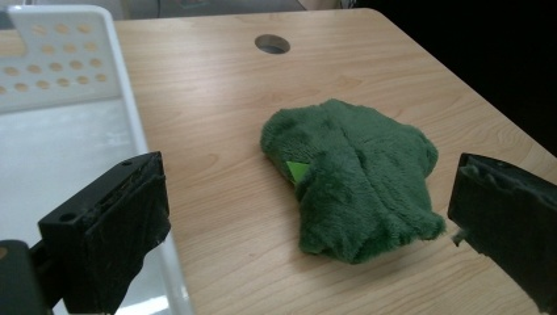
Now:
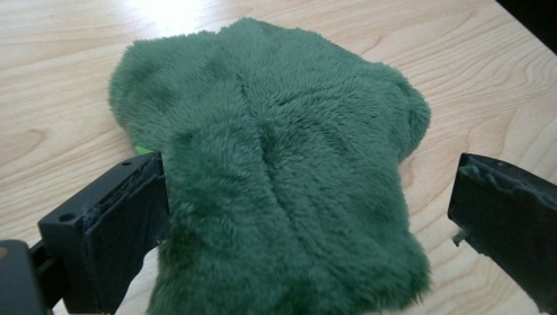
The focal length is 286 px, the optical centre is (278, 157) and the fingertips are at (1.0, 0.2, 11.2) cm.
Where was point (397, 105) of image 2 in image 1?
[420, 146]
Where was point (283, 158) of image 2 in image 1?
[370, 166]
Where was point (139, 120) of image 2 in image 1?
[288, 148]
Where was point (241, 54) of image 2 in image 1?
[340, 117]
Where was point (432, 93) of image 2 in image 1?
[437, 146]
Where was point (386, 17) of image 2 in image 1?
[403, 98]
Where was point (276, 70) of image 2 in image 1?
[359, 126]
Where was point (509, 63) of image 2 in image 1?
[485, 129]
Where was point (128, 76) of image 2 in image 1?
[277, 126]
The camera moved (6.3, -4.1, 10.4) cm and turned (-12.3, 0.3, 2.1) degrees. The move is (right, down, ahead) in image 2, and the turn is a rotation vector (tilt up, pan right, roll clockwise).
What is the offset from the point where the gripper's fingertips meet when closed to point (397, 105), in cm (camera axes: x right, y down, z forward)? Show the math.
Same point in image 1: (420, 146)
Lens distortion: small
Without the rotation = (420, 146) rotated by (12.3, -0.3, -2.1) degrees = (421, 78)
Parallax in y = 78 - 105 = -27 px
Pixels from centre = 78 - 157 = -79 px
Depth = (focal length * move down - pixels from centre * move ahead) / parallax = (286 * (-4.1) - (-79) * 10.4) / (-27) = (-1172.6 - (-821.6)) / (-27) = -351 / (-27) = 13.0 cm
Right of the camera = (x - centre x) * depth / focal length = (397 - 278) * 13.0 / 286 = 5.4 cm
Down from the camera = (y - centre y) * depth / focal length = (105 - 157) * 13.0 / 286 = -2.4 cm
From the fingertips = (right, down, depth) - fingertips = (5.4, -2.4, 13.0) - (1.0, 0.2, 11.2) = (4.4, -2.6, 1.8) cm
Between the fingers? no
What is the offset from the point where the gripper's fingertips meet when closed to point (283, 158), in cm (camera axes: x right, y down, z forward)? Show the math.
Same point in image 1: (370, 166)
Lens distortion: small
Without the rotation = (370, 166) rotated by (12.3, -0.3, -2.1) degrees = (369, 101)
Parallax in x = 369 - 283 = 86 px
Pixels from centre = 369 - 278 = 91 px
Depth = (focal length * move right - pixels from centre * move ahead) / parallax = (286 * 6.3 - 91 * 10.4) / 86 = (1801.8 - 946.4) / 86 = 855.4 / 86 = 9.9 cm
Right of the camera = (x - centre x) * depth / focal length = (283 - 278) * 9.9 / 286 = 0.2 cm
Down from the camera = (y - centre y) * depth / focal length = (158 - 157) * 9.9 / 286 = 0.0 cm
From the fingertips = (right, down, depth) - fingertips = (0.2, 0.0, 9.9) - (1.0, 0.2, 11.2) = (-0.8, -0.2, -1.3) cm
Between the fingers? yes
